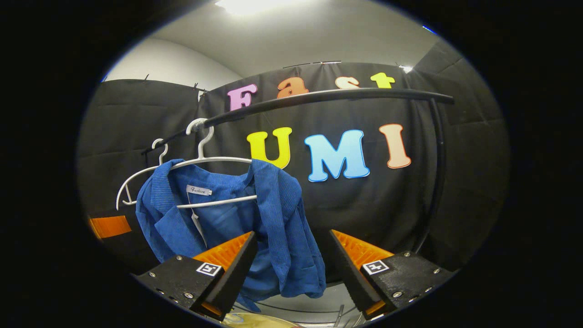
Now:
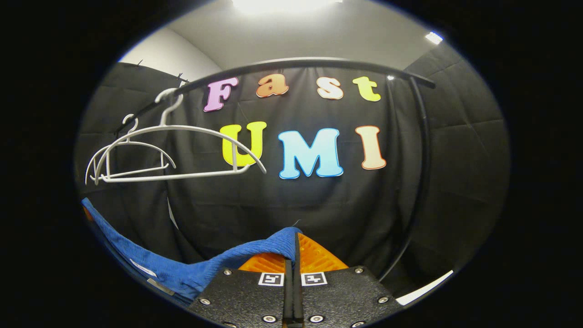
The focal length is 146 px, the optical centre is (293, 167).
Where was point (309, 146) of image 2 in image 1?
[336, 148]
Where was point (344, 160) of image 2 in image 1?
[369, 160]
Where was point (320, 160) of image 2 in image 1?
[347, 162]
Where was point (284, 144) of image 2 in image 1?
[311, 148]
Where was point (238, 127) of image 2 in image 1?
[265, 134]
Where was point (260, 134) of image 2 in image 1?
[287, 139]
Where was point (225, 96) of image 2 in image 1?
[246, 104]
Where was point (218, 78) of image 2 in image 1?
[236, 86]
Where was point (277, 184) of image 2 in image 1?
[307, 187]
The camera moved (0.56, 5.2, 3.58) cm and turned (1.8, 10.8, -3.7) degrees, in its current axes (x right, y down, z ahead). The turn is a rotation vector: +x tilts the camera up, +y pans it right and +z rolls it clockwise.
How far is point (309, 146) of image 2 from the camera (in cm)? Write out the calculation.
Match in image 1: (336, 148)
Lens distortion: small
Without the rotation = (336, 148) rotated by (-1.8, -10.8, 3.7) degrees = (308, 155)
Parallax in y = 155 - 146 = 9 px, too small to triangulate
Depth ≈ 81.9 cm
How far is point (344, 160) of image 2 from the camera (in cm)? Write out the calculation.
Match in image 1: (369, 160)
Lens distortion: too large to triangulate
Depth ≈ 79.5 cm
